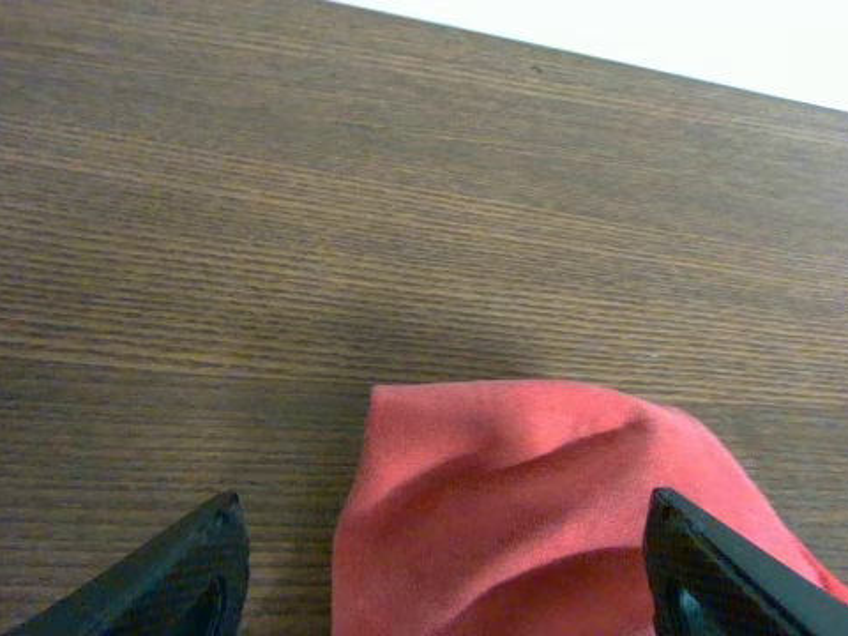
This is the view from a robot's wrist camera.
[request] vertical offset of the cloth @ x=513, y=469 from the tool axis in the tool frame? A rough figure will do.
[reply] down: 0.03 m
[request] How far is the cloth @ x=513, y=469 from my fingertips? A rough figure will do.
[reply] 0.05 m
